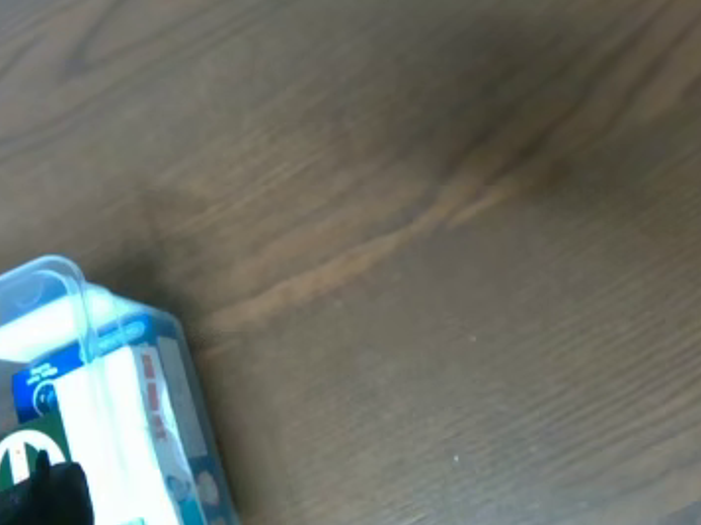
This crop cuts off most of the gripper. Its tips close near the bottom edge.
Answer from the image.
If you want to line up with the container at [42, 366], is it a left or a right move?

left

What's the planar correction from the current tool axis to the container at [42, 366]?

20.8 centimeters to the left, 12.0 centimeters down

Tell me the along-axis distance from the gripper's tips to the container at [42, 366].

23.5 centimeters

